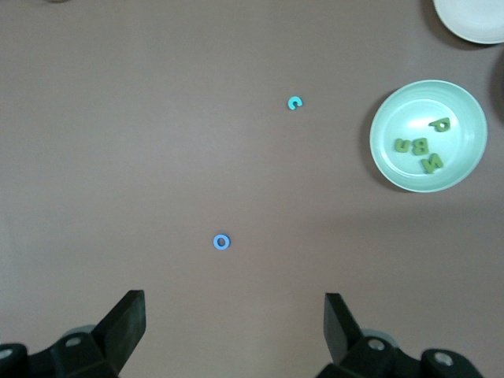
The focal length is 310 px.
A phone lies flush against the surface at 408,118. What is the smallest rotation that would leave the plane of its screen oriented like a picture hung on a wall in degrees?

~88 deg.

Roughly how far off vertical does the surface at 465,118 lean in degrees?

~58 deg.

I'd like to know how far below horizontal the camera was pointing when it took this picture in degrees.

~81 deg.

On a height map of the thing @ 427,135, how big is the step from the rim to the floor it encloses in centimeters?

~2.1 cm.

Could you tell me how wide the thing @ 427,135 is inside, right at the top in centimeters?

~18.6 cm.

